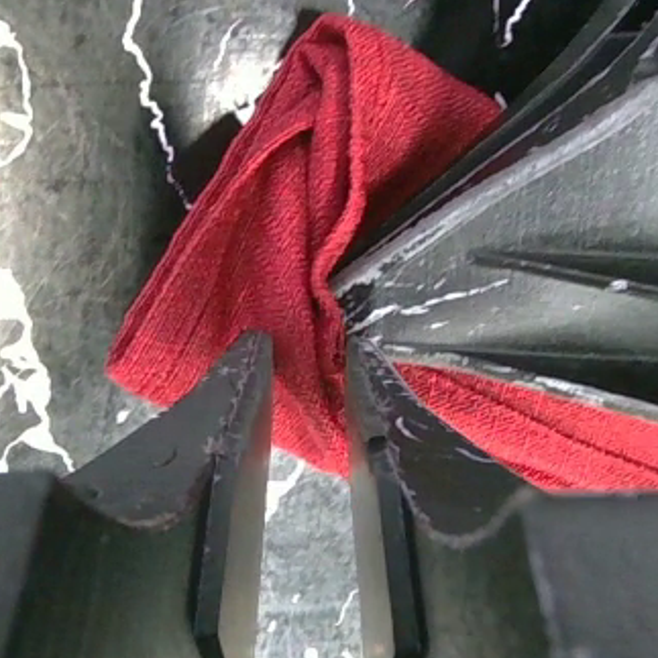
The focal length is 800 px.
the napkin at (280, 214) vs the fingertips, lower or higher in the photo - higher
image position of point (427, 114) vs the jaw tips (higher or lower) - higher
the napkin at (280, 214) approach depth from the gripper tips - 2.3 cm
